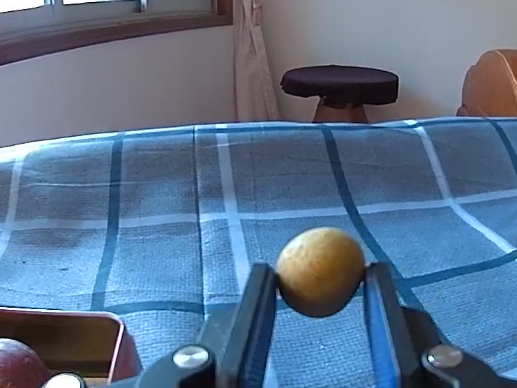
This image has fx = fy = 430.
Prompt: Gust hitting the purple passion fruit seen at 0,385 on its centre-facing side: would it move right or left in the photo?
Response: left

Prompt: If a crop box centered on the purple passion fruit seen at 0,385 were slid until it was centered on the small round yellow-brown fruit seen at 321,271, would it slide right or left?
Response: right

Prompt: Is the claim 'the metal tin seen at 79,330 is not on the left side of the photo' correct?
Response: no

